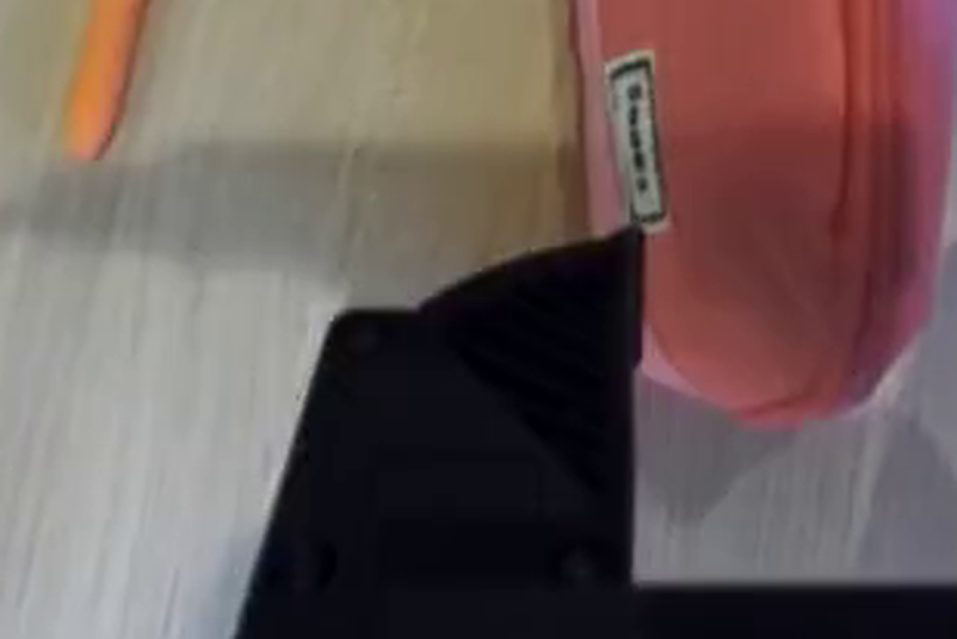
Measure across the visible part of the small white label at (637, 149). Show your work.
Actual span ≈ 3.6 cm
Edge pixels: (628, 58), (645, 230)
Span in pixels = √((645 - 628)² + (230 - 58)²) = 173 px
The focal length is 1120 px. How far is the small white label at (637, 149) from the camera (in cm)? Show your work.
Distance = focal length × actual span / span in pixels = 1120 × 3.6 / 173 = 23.3 cm
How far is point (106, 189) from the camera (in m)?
0.253
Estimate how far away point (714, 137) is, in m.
0.210
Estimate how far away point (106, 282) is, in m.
0.251
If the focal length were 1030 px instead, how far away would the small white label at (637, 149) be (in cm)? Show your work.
Distance = focal length × actual span / span in pixels = 1030 × 3.6 / 173 = 21.4 cm
